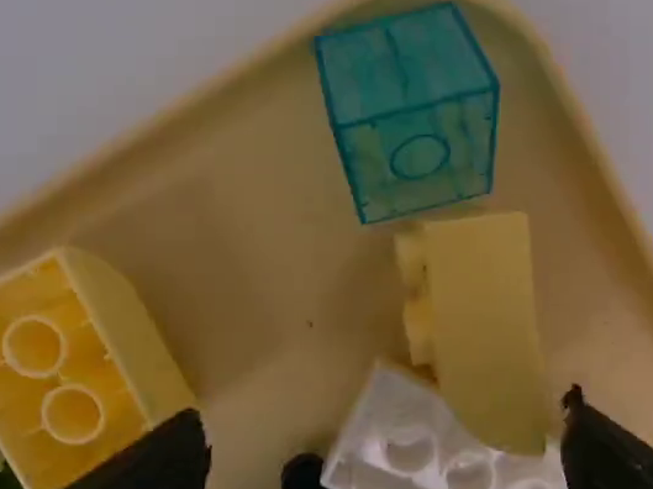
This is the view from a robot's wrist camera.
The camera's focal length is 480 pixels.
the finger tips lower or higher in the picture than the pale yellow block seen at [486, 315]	lower
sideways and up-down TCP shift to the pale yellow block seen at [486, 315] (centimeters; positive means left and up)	(-2, 2)
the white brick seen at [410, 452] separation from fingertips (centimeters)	2
